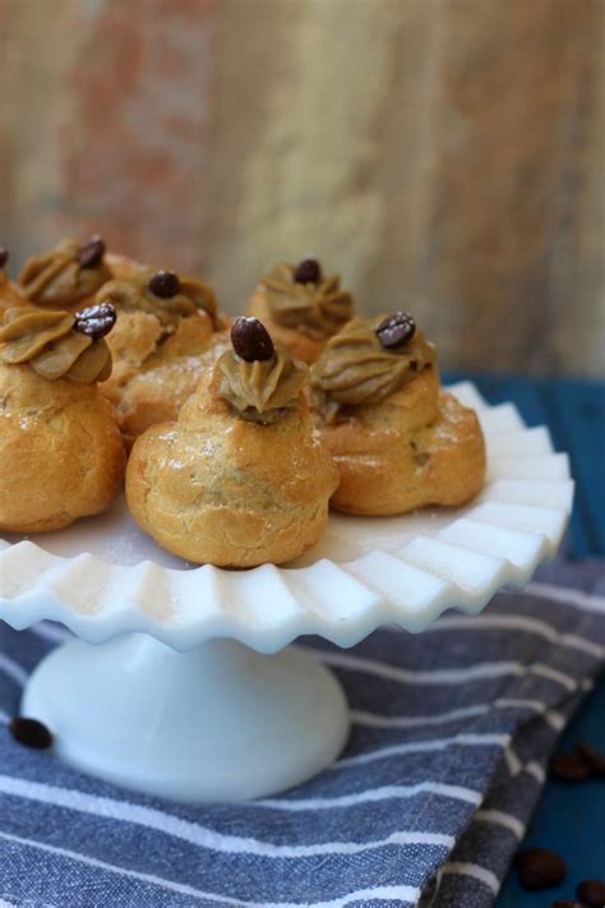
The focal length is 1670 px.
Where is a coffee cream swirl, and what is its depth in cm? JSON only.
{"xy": [366, 365], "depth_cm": 46.1}
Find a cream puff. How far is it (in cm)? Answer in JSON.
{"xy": [236, 464], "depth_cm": 42.2}
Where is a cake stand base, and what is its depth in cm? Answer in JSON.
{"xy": [190, 715], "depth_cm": 48.4}
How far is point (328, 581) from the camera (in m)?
0.42
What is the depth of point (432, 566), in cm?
43.3
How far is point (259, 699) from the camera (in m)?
0.49
